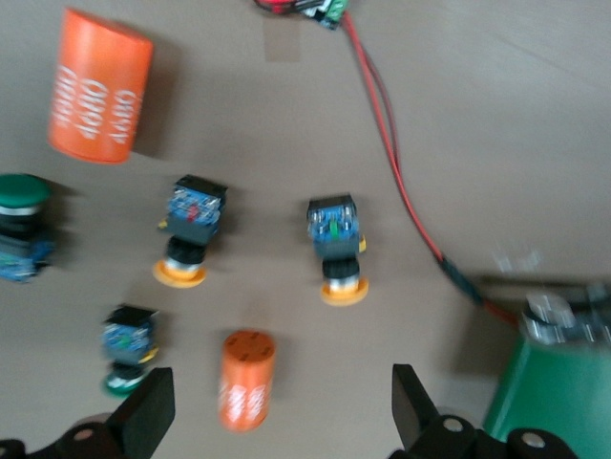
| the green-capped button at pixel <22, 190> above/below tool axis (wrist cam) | Up 0.084m. |
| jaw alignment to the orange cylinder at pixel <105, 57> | Left 0.106m / up 0.158m. |
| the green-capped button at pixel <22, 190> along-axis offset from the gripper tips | 0.109m. |
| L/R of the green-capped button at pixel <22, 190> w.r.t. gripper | Left. |
